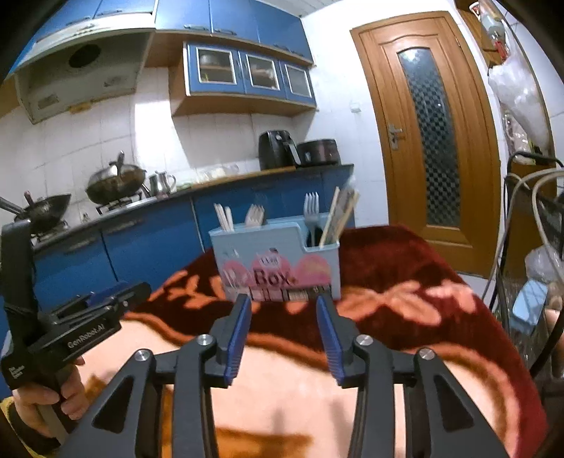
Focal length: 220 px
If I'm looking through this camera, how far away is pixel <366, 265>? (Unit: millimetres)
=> 358 millimetres.
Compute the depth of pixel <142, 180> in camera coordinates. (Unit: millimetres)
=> 793 millimetres.
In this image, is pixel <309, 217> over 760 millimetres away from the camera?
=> No.
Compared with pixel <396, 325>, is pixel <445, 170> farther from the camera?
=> Yes.
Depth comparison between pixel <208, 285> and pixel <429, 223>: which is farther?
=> Pixel <429, 223>.
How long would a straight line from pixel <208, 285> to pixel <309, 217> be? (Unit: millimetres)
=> 238 millimetres.
